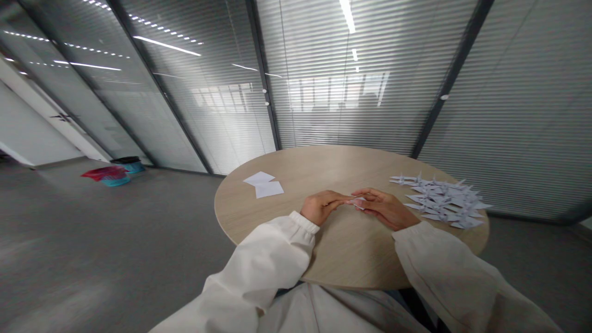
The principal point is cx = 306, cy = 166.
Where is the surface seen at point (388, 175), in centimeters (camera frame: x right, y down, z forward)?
(30.4, 4.2, 54.8)

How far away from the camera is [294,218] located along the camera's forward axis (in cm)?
28.1

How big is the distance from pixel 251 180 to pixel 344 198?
1.235 ft

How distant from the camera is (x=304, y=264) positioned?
9.44 inches

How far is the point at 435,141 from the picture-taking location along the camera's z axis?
3.192ft

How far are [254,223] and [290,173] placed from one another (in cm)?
28.9

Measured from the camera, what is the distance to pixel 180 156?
6.591 ft

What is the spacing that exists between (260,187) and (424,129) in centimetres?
110.8

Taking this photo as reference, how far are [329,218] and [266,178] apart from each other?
304 millimetres

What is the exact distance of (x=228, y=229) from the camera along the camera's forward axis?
1.144 ft

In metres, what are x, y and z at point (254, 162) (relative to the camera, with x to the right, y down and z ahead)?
(-0.243, -0.028, 0.689)

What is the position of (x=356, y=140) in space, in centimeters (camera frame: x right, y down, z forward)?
(61.5, -43.7, 181.2)

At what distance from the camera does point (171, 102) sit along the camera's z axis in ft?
4.836

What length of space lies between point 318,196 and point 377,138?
1.944 meters

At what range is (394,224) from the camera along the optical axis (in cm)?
28.0

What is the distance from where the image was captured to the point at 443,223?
33.2 centimetres

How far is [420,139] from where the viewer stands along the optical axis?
3.275 feet
